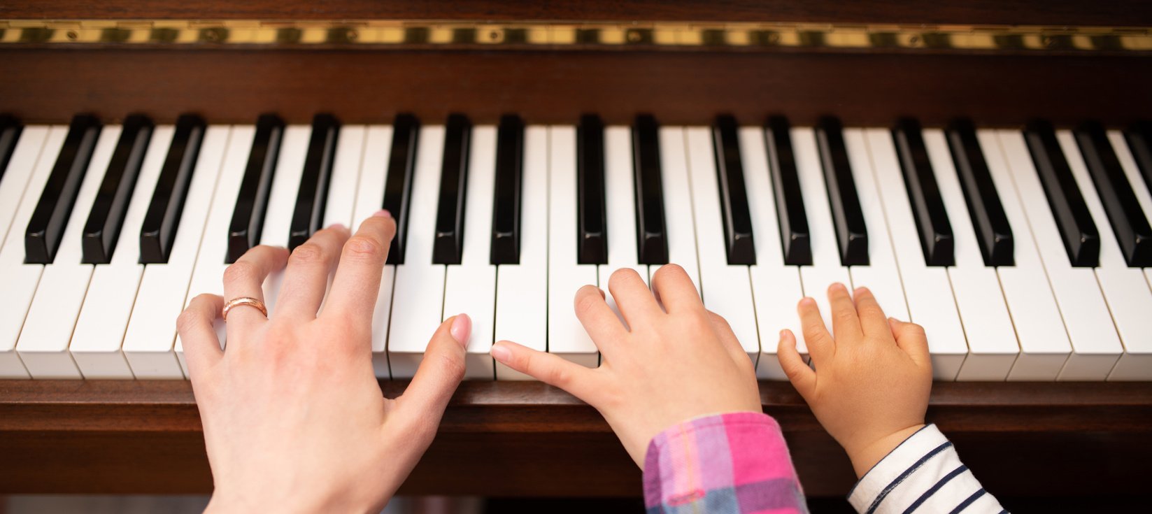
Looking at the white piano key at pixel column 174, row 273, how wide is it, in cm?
2 centimetres
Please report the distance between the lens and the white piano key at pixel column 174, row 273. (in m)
0.52 metres
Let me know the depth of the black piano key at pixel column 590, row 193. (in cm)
55 centimetres
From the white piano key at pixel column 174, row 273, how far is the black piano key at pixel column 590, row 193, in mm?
203 millimetres
